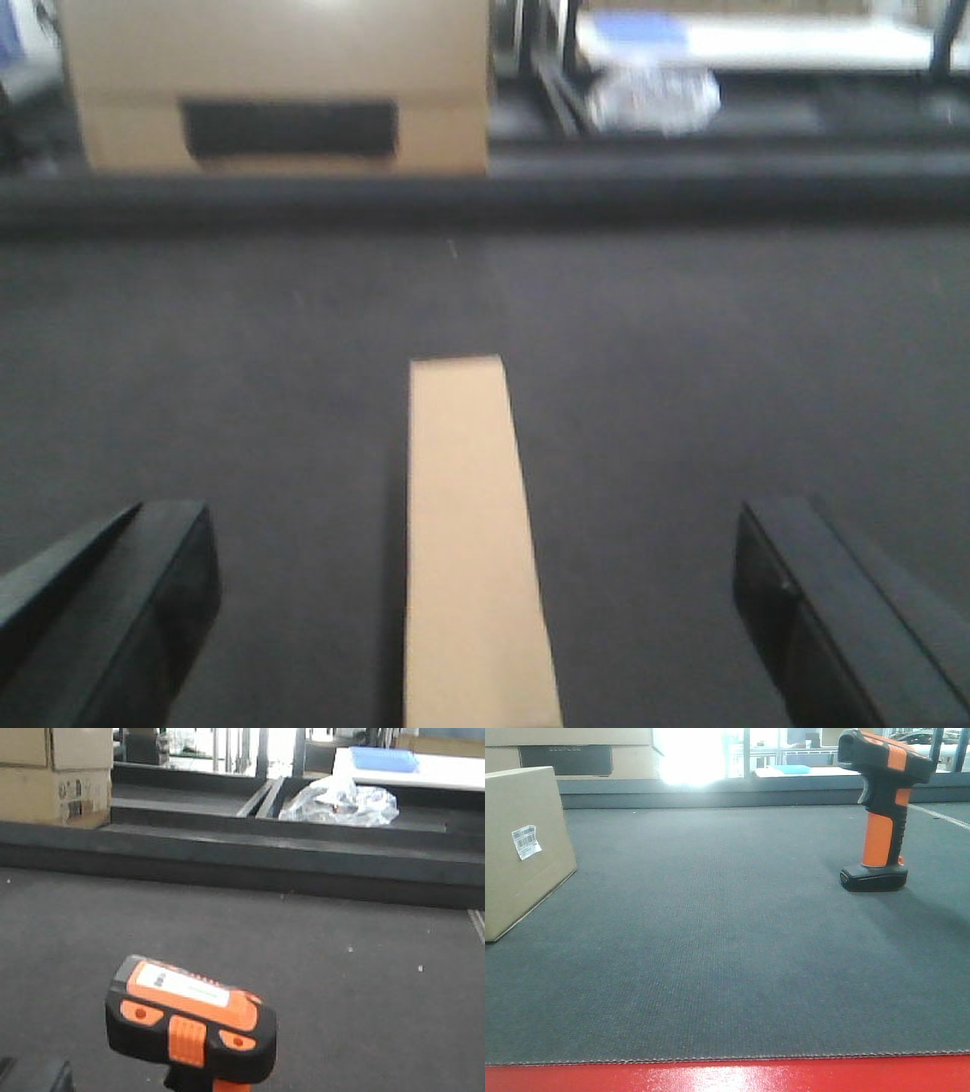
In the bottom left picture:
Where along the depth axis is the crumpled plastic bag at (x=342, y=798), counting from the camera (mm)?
1680mm
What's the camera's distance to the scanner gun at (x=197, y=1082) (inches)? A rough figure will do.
14in
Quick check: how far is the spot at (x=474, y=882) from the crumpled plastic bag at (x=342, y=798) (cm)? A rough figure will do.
81cm
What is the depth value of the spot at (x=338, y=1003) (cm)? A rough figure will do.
68cm
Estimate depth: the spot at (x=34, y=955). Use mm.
769mm
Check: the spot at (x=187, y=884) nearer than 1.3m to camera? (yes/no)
yes
